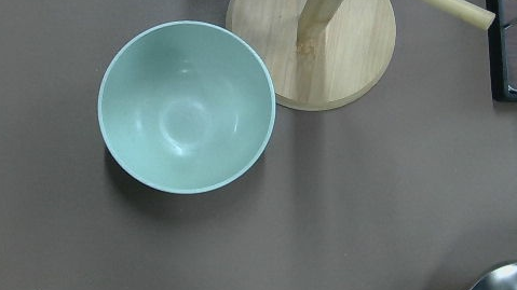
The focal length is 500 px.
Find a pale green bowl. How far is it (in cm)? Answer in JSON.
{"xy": [187, 98], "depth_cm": 43.1}
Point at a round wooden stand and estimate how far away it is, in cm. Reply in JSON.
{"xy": [321, 73], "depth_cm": 43.5}
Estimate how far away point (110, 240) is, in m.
0.415
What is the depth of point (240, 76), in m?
0.409
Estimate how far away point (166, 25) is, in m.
0.392
